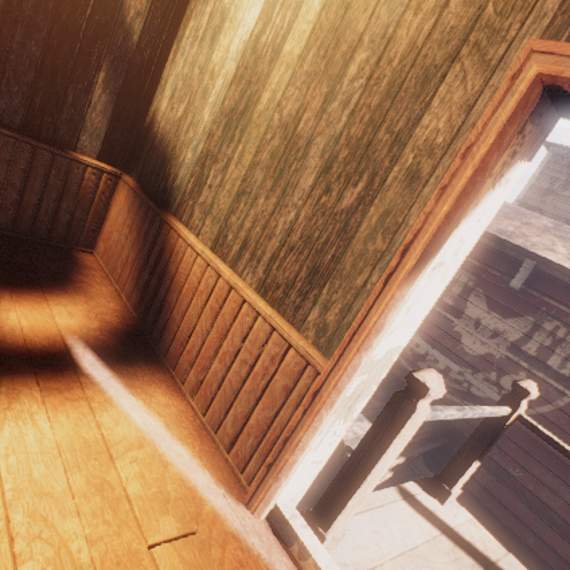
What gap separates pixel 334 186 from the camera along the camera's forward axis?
226 cm

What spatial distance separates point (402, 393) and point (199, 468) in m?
1.13

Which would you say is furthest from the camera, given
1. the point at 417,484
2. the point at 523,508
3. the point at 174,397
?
the point at 523,508

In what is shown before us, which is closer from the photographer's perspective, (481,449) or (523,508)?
(481,449)

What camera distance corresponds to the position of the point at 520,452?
21.3 feet

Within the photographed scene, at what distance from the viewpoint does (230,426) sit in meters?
2.39

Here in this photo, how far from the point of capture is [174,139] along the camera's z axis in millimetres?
3504

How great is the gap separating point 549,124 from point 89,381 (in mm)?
2541

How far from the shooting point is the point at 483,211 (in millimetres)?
1849

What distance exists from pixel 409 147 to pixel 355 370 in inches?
40.1

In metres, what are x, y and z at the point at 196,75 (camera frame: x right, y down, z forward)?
(-0.69, -1.60, 3.42)

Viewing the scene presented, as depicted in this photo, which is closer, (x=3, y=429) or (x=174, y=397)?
(x=3, y=429)

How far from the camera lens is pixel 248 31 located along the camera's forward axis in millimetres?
3045

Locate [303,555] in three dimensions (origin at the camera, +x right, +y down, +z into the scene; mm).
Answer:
(84, 1292, 1963)

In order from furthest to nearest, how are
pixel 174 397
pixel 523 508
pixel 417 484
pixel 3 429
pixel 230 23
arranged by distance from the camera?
pixel 523 508
pixel 417 484
pixel 230 23
pixel 174 397
pixel 3 429

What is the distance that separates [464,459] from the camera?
3385 mm

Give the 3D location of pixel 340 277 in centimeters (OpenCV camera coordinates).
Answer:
(26, -3, 212)

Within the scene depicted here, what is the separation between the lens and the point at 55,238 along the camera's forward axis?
153 inches

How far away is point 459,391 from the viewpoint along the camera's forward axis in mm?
7254

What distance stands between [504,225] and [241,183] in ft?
21.0

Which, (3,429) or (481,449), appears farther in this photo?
(481,449)

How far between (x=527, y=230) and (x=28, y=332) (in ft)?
25.6

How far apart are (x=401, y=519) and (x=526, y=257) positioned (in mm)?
5195
